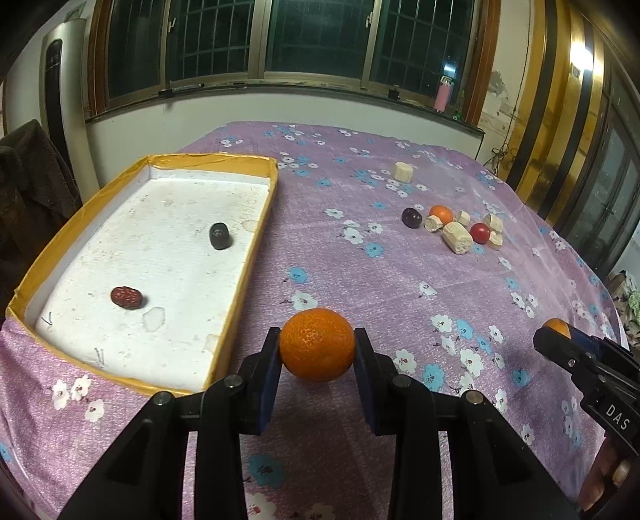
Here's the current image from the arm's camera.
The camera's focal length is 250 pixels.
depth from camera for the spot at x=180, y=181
~31 centimeters
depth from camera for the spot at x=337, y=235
~27 centimeters
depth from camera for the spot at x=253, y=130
~53 centimeters
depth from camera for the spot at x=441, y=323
~19 centimeters
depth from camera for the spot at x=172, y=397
~6 centimeters
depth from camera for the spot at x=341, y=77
~106 centimeters
